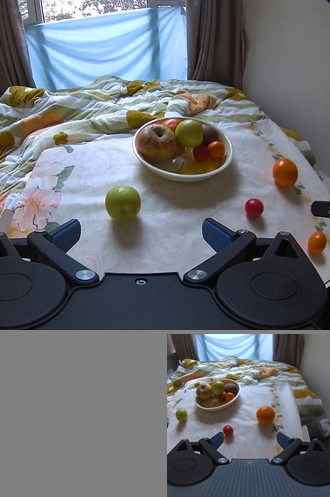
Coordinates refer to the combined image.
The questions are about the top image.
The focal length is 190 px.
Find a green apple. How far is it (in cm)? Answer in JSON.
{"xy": [122, 202], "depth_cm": 24.9}
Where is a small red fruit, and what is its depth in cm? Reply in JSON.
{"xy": [253, 208], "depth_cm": 24.7}
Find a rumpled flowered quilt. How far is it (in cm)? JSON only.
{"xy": [51, 111], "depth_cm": 80.9}
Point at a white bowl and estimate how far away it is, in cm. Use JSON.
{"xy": [227, 162], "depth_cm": 29.6}
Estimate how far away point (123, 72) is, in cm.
135.6
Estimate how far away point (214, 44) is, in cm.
105.6
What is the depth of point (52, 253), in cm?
7.2
